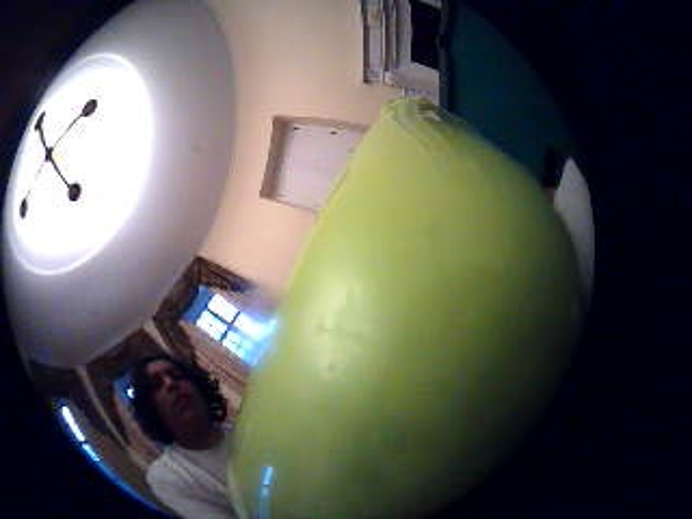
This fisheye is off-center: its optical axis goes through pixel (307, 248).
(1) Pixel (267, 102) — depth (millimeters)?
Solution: 2186 mm.
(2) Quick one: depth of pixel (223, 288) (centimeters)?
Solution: 242.4 cm.
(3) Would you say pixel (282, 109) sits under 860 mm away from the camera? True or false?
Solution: False.
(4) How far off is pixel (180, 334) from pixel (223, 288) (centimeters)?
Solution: 105.0 cm.
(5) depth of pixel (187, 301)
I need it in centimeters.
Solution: 231.0 cm.
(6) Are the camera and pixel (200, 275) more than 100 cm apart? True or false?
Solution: True.
